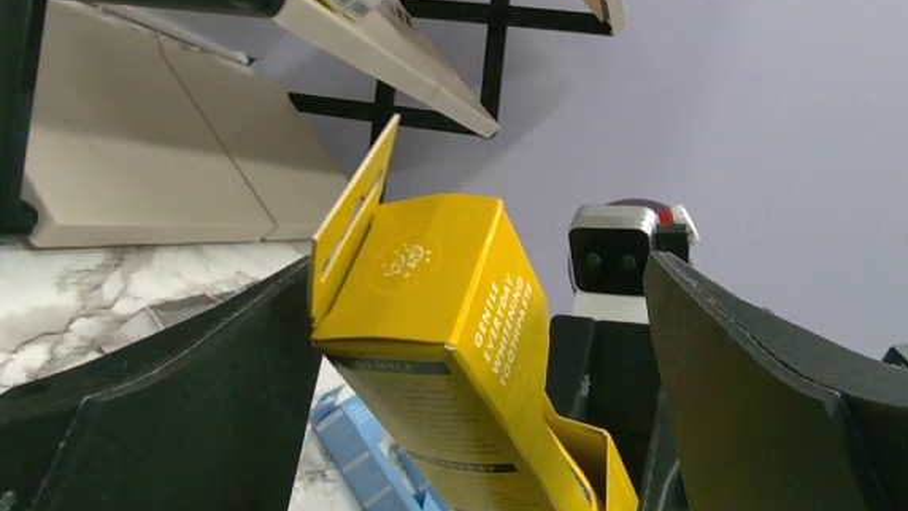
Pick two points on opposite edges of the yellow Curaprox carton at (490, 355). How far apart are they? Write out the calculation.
Physical size ≈ 4.4 cm
Endpoints: (393, 437), (547, 309)
Size in the image = sqrt((547 - 393)^2 + (437 - 309)^2) = 200 px
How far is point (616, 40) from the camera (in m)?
0.860
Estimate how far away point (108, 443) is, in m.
0.065
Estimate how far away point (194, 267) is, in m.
0.495
